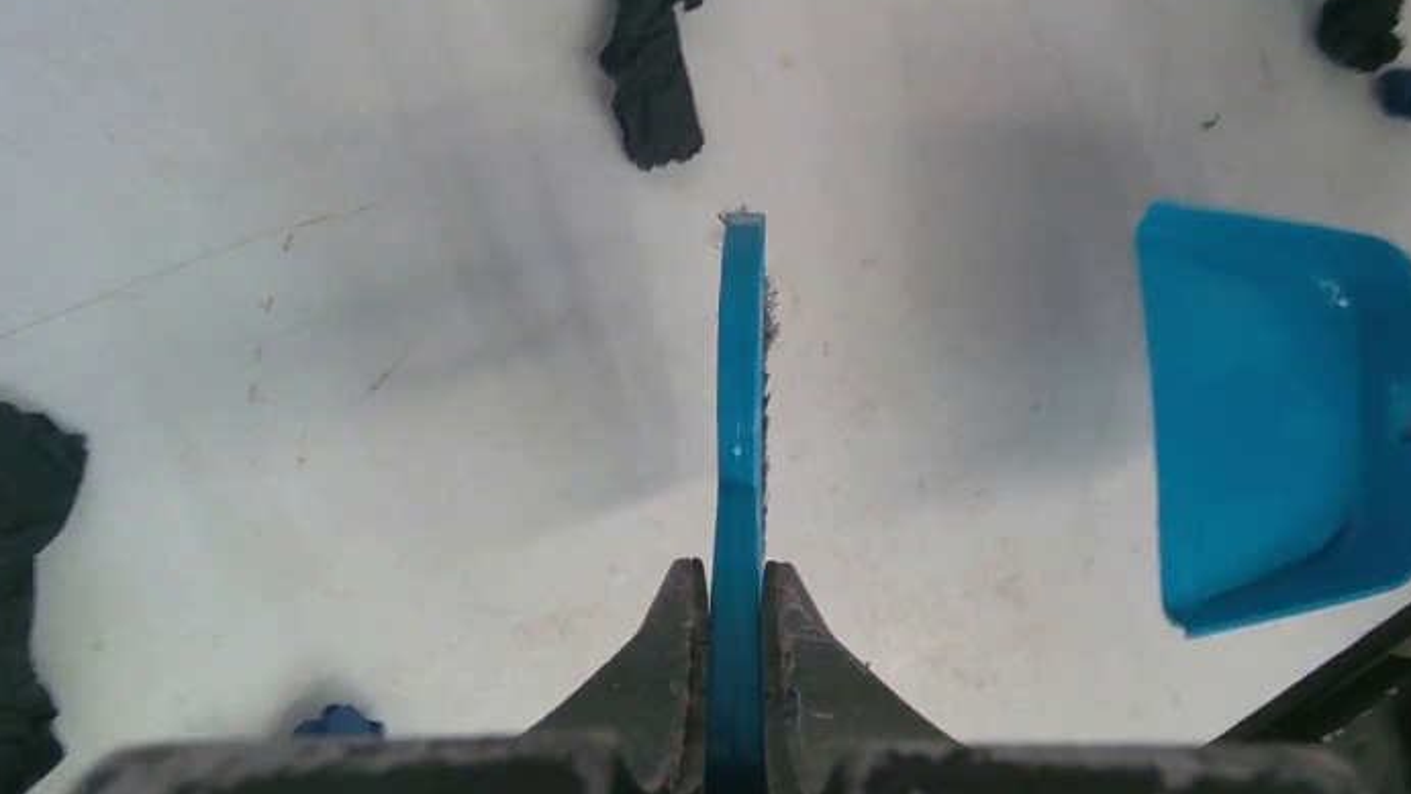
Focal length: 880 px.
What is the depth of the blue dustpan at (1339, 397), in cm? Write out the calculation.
Real size ≈ 12.4 cm
Opposite edges: (1327, 229), (1355, 597)
Apparent size = sqrt((1355 - 1327)^2 + (597 - 229)^2) = 369 px
Distance = focal length * real size / apparent size = 880 * 12.4 / 369 = 29.6 cm
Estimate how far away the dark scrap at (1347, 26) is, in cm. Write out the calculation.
Real size ≈ 3.5 cm
Opposite edges: (1318, 25), (1395, 28)
Apparent size = sqrt((1395 - 1318)^2 + (28 - 25)^2) = 77 px
Distance = focal length * real size / apparent size = 880 * 3.5 / 77 = 40.0 cm
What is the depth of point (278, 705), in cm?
25.4
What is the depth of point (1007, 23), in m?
0.349
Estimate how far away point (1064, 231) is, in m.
0.357
